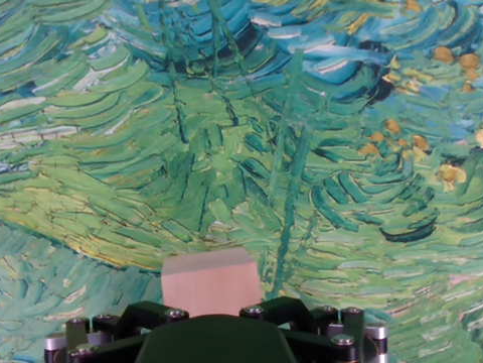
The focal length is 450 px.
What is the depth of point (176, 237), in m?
0.33
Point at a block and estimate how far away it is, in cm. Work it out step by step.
Position in the image: (209, 278)
Endpoints: (162, 290), (259, 278)
Apparent span = √((259 − 162)² + (290 − 278)²) = 98 px
Real span ≈ 5.9 cm
Depth = focal length × real span ÷ apparent span = 450 × 5.9 ÷ 98 = 27.1 cm
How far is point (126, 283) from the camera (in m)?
0.33
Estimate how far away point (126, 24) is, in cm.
32.2
